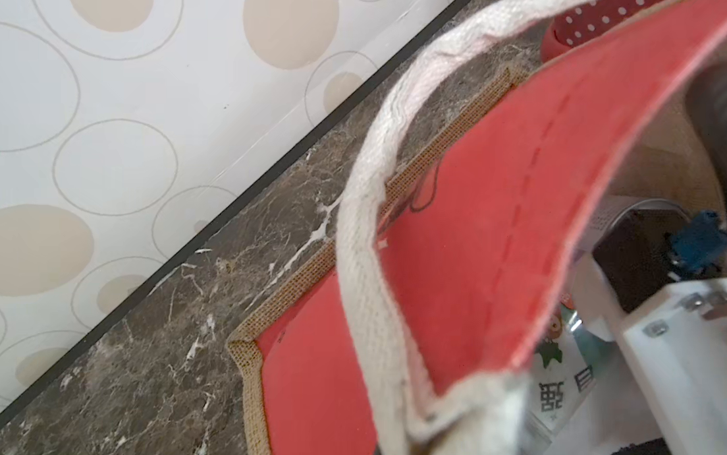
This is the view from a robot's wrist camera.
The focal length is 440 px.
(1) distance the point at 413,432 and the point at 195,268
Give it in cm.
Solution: 47.0 centimeters.
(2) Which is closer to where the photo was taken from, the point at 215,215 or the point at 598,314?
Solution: The point at 598,314.
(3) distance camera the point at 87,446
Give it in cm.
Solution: 46.8 centimeters.
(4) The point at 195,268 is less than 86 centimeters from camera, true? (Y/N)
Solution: Y.
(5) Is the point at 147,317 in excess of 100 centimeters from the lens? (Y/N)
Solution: N.
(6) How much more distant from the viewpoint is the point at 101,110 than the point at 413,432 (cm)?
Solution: 35.0 centimeters.
